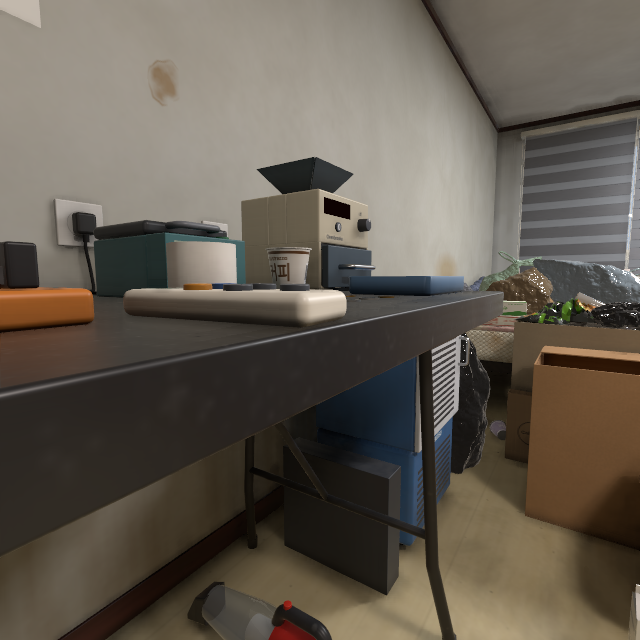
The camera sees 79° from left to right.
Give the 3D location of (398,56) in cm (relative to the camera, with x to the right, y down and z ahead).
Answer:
(38.5, -129.2, 188.9)

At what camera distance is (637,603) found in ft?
2.17

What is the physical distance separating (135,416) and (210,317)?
120 millimetres

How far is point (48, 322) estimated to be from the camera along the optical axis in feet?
0.70

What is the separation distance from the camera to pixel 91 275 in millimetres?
739

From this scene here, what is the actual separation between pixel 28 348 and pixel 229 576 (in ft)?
3.52

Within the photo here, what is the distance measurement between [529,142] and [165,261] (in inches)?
171.25

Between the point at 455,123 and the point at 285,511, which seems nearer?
the point at 285,511

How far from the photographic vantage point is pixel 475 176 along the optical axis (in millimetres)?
3329

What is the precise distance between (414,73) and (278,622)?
2.40 metres

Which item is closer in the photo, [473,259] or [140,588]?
[140,588]

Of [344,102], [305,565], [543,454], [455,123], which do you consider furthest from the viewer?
[455,123]

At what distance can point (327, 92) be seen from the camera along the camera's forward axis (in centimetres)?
140.3

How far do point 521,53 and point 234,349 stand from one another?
3.42 meters

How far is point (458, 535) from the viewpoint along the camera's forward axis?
1.15 m

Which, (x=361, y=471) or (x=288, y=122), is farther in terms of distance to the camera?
(x=288, y=122)

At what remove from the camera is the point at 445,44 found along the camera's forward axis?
2465 millimetres

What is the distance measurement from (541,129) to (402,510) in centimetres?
402.8

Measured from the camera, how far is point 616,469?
109.9cm

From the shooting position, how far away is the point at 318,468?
101.5 centimetres

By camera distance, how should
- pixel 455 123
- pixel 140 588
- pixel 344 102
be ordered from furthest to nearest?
pixel 455 123 → pixel 344 102 → pixel 140 588

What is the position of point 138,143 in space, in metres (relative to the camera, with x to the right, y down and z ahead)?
(-0.389, -0.379, 0.827)

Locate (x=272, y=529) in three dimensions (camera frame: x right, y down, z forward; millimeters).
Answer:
(-146, 643, 1183)
